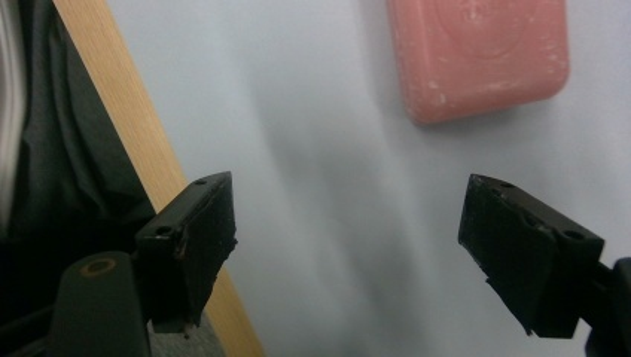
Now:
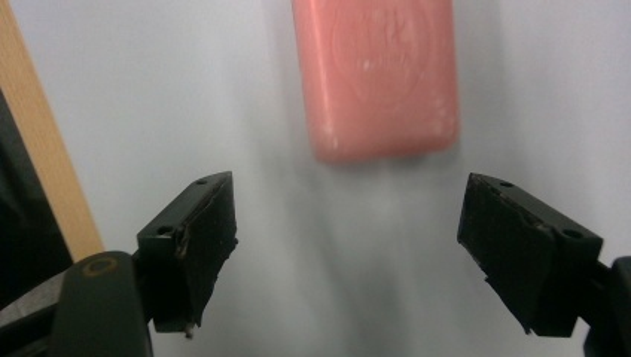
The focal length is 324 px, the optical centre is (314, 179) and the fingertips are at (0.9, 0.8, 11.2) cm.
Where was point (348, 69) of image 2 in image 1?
[454, 22]
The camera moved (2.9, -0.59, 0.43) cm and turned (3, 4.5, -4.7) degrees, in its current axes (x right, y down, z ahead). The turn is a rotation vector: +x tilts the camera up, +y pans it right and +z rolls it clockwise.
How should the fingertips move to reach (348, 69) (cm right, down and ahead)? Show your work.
In image 1: (454, 22)
Lens distortion: small
Without the rotation = (454, 22) rotated by (-3, -4.5, 4.7) degrees = (433, 57)
Disparity in x = 433 − 348 = 85 px
Pixels from centre = 433 − 314 = 119 px
Depth = (focal length × move right − pixels from centre × move ahead) / disparity = (324 × 2.9 − 119 × 0.43) / 85 = (939.6 − 51.17) / 85 = 888.43 / 85 = 10.5 cm
Right of the camera = (x − centre x) × depth / focal length = (348 − 314) × 10.5 / 324 = 1.1 cm
Down from the camera = (y − centre y) × depth / focal length = (69 − 179) × 10.5 / 324 = -3.6 cm
From the fingertips = (right, down, depth) − fingertips = (1.1, -3.6, 10.5) − (0.9, 0.8, 11.2) = (0.2, -4.4, -0.7) cm
Between the fingers? no
